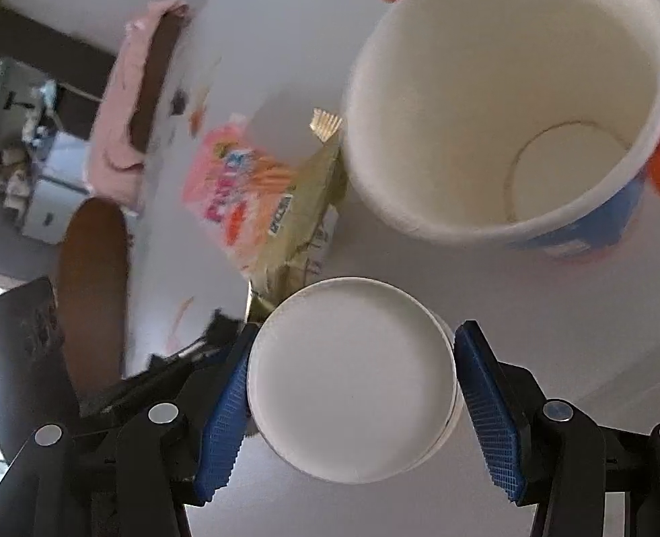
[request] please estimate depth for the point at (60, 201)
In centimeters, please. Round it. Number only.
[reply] 128
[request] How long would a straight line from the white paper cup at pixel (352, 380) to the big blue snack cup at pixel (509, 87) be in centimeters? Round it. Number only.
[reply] 12
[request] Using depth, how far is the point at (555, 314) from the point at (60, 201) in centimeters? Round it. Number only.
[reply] 158
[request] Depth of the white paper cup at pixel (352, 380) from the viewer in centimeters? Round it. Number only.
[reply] 11
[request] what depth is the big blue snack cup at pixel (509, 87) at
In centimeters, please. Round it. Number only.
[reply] 14
